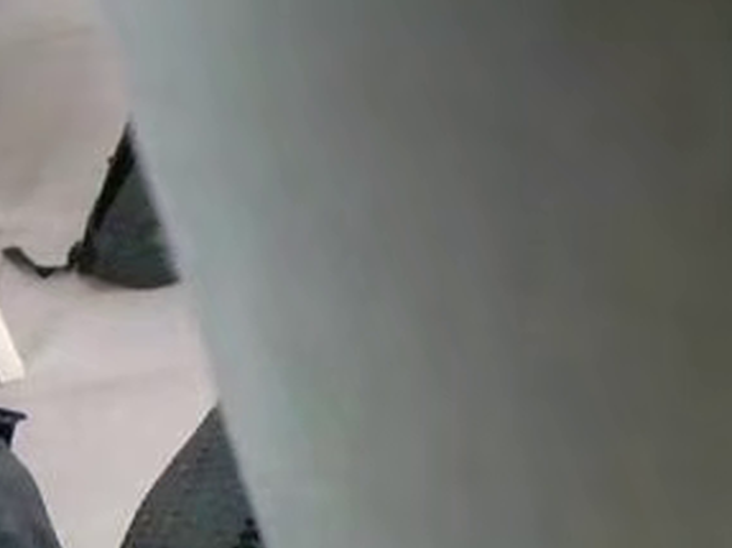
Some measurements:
Measured from the camera, point <480, 490> is 2 inches away.
Taking depth into account, point <192, 472> and point <575, 29> are 2 inches apart.
By my estimate, point <317, 98> is 2 inches from the camera.
By my estimate, point <623, 271> is 2 inches from the camera.
